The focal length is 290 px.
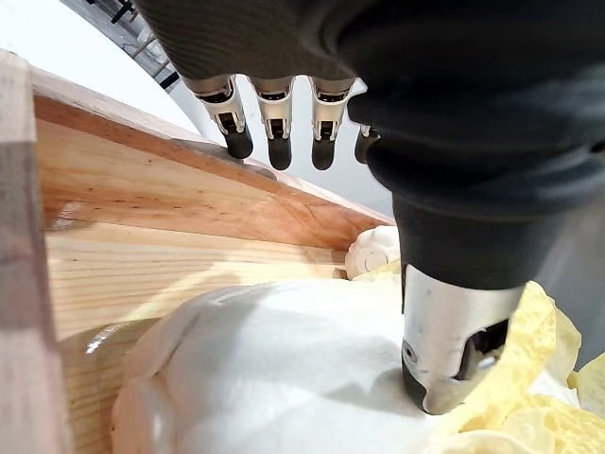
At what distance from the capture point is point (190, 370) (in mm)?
89

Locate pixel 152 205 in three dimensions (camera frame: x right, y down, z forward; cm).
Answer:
(-8.1, -1.5, 14.7)

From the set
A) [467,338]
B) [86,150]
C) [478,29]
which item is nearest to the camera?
[478,29]

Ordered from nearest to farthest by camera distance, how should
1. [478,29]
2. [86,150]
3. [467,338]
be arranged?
1. [478,29]
2. [467,338]
3. [86,150]

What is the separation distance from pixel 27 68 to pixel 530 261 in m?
0.148

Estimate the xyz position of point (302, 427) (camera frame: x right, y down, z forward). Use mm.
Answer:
(-2, 56, 83)

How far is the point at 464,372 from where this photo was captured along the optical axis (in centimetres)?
8.2

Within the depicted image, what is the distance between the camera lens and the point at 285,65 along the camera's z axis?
8.6 centimetres

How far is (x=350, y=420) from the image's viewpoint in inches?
3.49

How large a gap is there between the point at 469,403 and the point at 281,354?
0.090 m

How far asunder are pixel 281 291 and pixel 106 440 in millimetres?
74

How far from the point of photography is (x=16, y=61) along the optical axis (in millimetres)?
83

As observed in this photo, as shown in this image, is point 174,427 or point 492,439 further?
point 492,439

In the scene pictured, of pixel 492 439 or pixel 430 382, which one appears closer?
pixel 430 382

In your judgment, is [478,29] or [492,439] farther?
[492,439]

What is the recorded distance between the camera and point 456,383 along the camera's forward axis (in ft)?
0.278

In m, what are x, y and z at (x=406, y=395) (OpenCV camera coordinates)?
(0.033, 0.056, 0.099)

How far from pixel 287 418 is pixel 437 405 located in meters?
0.048

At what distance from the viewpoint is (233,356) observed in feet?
0.301

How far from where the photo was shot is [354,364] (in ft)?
0.331

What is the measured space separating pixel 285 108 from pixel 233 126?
0.097 ft

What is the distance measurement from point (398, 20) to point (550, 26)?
21mm

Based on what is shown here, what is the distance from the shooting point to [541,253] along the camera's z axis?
2.48 inches
